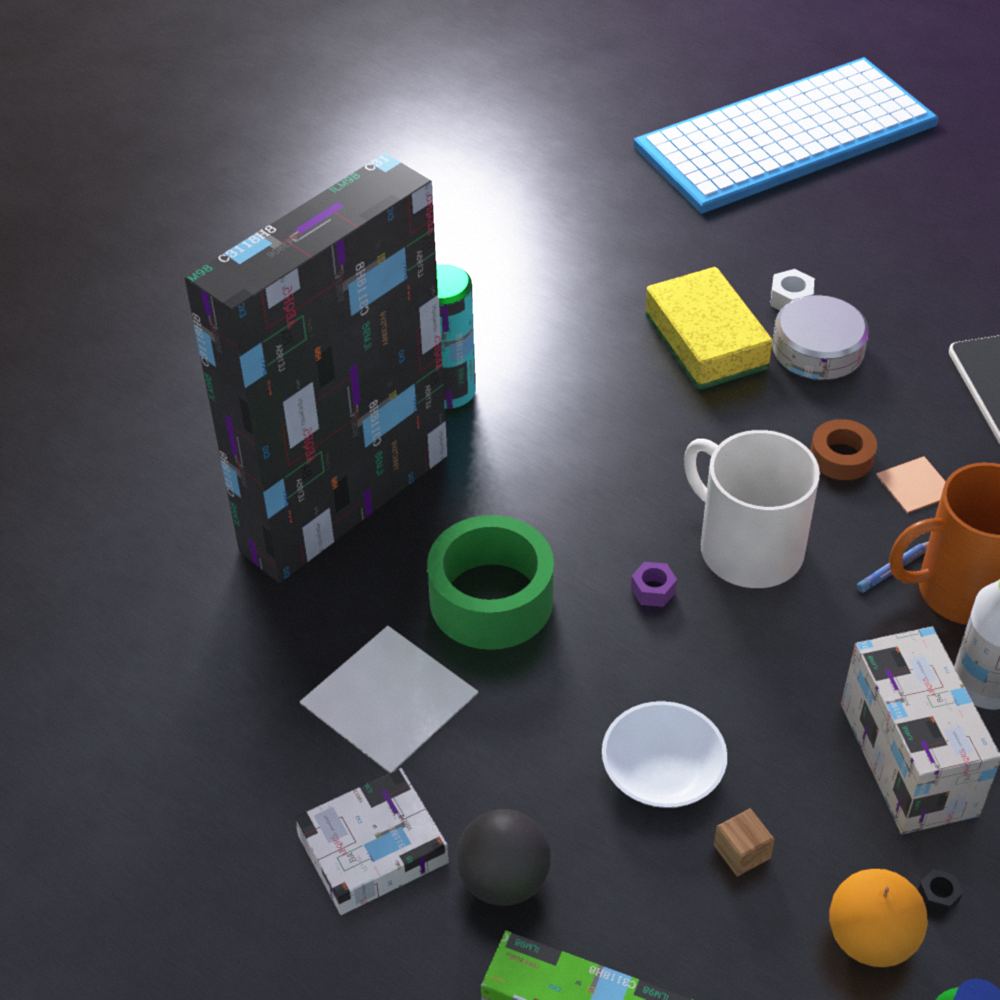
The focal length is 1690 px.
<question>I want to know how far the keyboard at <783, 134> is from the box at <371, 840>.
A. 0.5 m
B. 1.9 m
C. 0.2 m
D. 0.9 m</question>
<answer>D.</answer>
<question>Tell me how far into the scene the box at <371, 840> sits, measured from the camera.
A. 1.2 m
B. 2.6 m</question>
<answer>A.</answer>
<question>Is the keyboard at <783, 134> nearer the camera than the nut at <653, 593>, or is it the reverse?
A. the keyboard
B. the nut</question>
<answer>B.</answer>
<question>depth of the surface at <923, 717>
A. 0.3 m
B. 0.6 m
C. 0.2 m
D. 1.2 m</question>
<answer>D.</answer>
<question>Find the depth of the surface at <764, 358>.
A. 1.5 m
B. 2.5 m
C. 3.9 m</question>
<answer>A.</answer>
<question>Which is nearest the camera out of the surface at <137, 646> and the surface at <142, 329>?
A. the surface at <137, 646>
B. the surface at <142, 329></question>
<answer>A.</answer>
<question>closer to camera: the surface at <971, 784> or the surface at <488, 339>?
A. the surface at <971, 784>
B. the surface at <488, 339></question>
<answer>A.</answer>
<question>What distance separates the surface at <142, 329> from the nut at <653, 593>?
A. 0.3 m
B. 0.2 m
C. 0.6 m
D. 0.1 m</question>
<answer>C.</answer>
